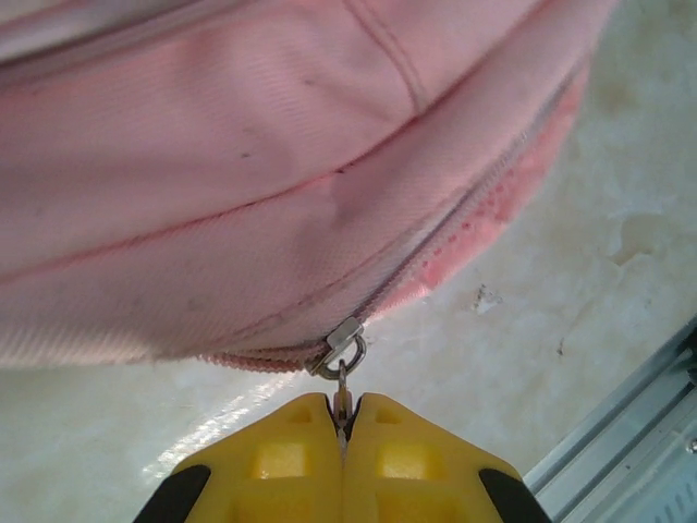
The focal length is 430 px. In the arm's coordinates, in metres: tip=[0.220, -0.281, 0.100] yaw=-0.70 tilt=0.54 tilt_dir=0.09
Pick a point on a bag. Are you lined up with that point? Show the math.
Bag: at (233, 179)
Where the gripper would land: (270, 342)
Offset right in the picture: about -0.012 m
Offset up in the picture: about 0.061 m
Picture right, in the arm's axes = (cos(yaw), sin(yaw)) = (cos(-0.70), sin(-0.70)) = (0.765, -0.644)
Picture up, in the arm's axes = (-sin(yaw), cos(yaw)) = (0.644, 0.765)
Move = offset right * picture right + offset up * picture up = -0.012 * (0.765, -0.644) + 0.061 * (0.644, 0.765) = (0.030, 0.054) m
Target = tip + move = (0.220, -0.281) + (0.030, 0.054) = (0.250, -0.227) m
Length of the move = sqrt(0.030^2 + 0.054^2) = 0.062 m
Lined up (within 0.02 m)? 0.062 >= 0.02, so no
